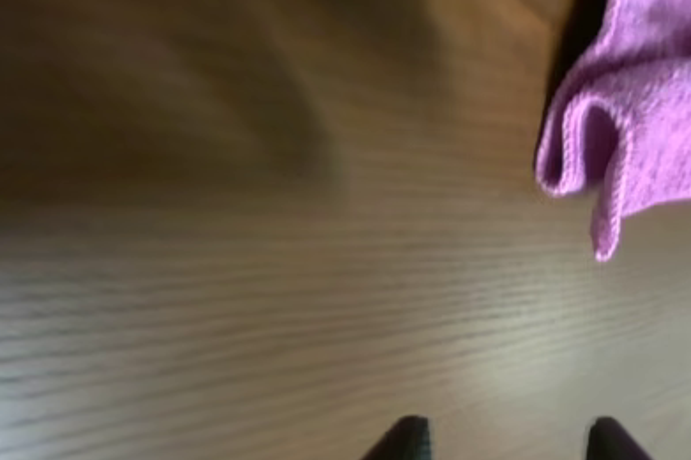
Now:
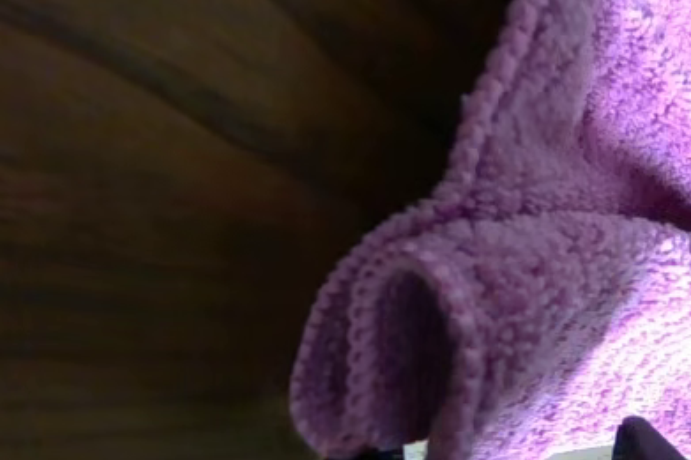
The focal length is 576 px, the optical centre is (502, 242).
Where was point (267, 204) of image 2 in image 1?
[531, 31]
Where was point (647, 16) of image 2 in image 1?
out of view
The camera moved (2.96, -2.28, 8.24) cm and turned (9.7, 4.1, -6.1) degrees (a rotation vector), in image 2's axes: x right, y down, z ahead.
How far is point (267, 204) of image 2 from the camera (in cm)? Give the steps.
In image 1: (531, 31)
Lens distortion: small
With the camera's turn undone = (531, 31) rotated by (-9.7, -4.1, 6.1) degrees = (506, 138)
Disparity in x = 506 − 267 = 239 px
Pixels from centre = 506 − 502 = 4 px
Depth = (focal length × move right − pixels from centre × move ahead) / disparity = (576 × 2.96 − 4 × 8.24) / 239 = (1704.96 − 32.96) / 239 = 1672 / 239 = 7.0 cm
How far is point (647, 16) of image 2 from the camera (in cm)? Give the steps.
In image 1: out of view, so can't triangulate
Depth ≈ 9.4 cm
